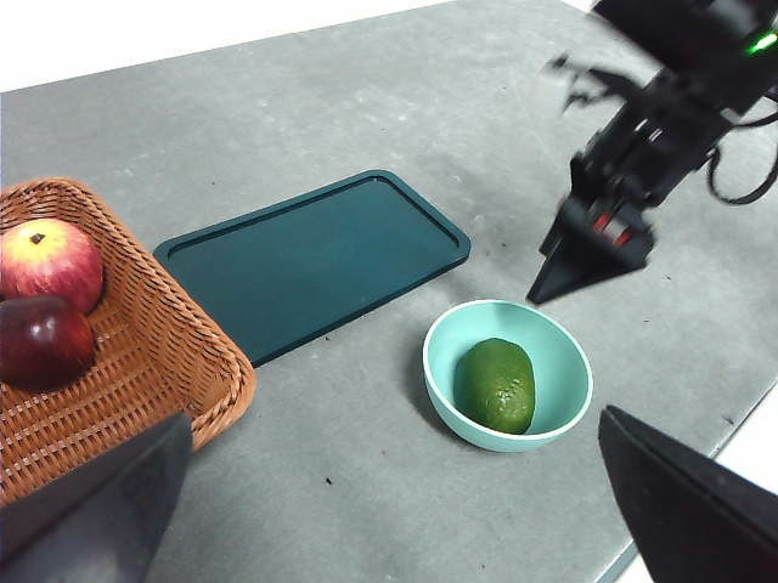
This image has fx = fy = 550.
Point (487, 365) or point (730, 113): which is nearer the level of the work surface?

Point (487, 365).

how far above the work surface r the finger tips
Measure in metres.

0.255 m.

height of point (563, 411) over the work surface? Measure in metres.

0.031 m.

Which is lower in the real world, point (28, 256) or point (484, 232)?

Point (484, 232).

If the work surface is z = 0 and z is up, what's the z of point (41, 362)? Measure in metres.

0.049 m.

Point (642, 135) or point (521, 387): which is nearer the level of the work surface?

Point (521, 387).

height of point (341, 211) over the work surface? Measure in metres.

0.000 m.

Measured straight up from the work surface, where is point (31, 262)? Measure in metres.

0.073 m.

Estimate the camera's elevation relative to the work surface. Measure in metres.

0.365 m.

